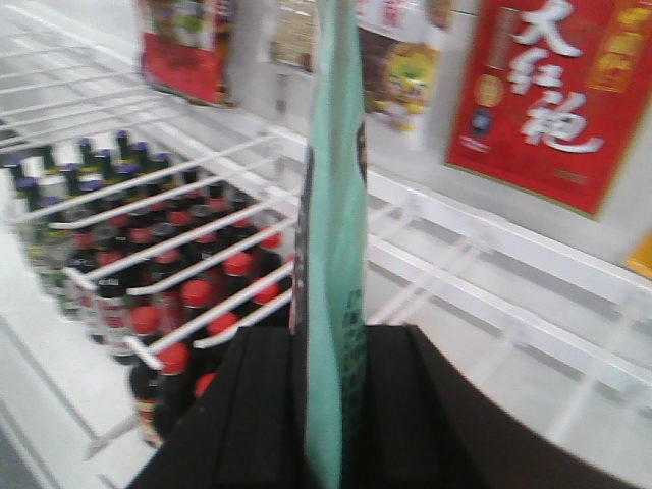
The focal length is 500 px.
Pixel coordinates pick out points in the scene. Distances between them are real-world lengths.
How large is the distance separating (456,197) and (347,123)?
18.38 inches

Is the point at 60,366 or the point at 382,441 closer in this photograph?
the point at 382,441

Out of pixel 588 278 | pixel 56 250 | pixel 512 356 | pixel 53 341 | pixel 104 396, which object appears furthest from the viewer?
pixel 53 341

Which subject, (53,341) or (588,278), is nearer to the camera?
(588,278)

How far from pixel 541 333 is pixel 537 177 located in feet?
0.60

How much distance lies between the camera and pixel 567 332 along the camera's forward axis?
0.52 metres

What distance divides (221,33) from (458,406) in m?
0.57

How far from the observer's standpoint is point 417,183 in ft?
1.84

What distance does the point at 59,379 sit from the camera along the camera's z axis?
74.9 centimetres

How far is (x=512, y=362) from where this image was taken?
59.8 cm

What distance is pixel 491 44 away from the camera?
1.315ft

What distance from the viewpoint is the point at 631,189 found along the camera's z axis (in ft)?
1.40

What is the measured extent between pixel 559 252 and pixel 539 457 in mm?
443

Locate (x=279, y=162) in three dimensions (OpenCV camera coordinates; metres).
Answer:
(-0.066, -0.102, 0.722)

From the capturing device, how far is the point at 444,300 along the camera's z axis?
0.59 metres

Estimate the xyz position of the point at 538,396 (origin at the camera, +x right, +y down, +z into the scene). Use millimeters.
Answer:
(249, 191, 596)

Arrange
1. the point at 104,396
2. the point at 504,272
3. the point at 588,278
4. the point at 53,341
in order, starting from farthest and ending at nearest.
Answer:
the point at 53,341, the point at 104,396, the point at 504,272, the point at 588,278

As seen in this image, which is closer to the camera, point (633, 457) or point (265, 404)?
point (265, 404)

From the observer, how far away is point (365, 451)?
0.277ft

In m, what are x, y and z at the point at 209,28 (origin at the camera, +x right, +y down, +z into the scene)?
(-0.131, -0.232, 0.569)

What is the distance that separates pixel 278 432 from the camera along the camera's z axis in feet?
0.25

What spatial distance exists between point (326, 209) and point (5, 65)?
1325mm

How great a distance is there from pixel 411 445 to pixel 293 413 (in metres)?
0.02
